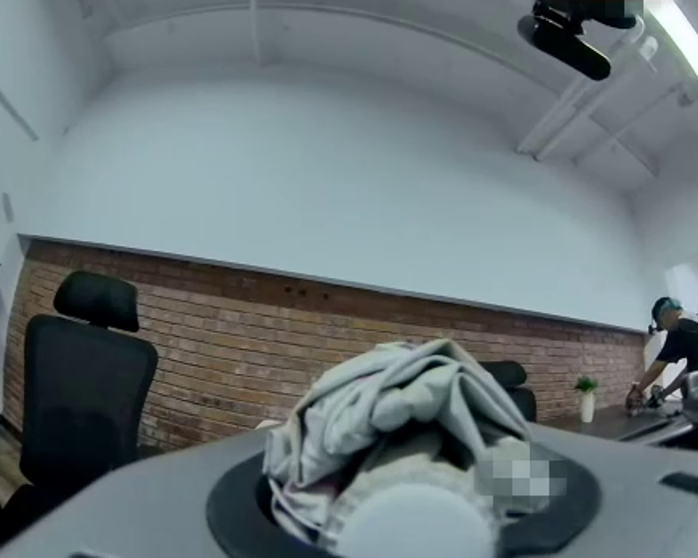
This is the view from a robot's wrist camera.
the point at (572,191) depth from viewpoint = 157.2 centimetres
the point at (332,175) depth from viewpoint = 132.7 centimetres
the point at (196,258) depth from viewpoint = 114.3 centimetres
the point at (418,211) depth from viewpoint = 130.1 centimetres
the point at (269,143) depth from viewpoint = 137.4 centimetres
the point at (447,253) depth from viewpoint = 123.3 centimetres
